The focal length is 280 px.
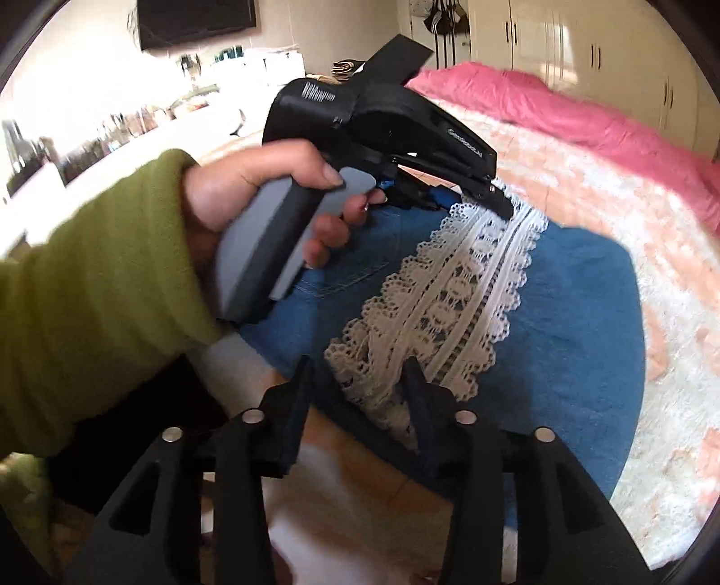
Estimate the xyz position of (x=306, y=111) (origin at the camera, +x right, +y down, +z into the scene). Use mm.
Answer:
(-23, -84, 104)

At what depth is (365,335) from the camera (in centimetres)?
14.2

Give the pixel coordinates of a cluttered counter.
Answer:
(112, 131)

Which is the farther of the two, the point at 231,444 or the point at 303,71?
the point at 303,71

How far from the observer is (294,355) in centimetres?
14.7

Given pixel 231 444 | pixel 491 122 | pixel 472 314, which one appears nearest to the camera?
pixel 231 444

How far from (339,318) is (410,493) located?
9.9 cm

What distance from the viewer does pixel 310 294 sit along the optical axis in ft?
0.558

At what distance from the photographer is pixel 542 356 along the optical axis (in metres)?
0.120

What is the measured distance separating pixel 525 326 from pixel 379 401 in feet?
0.294

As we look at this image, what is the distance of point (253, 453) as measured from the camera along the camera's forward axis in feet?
0.201

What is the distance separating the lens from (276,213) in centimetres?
12.0

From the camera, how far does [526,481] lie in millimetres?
52

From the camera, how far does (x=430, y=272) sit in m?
0.160

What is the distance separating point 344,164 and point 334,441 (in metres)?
0.135

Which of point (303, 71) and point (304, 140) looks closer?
point (304, 140)

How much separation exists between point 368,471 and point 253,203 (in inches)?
5.32

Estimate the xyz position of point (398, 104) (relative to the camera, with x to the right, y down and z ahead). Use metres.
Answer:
(0.017, -0.082, 0.096)
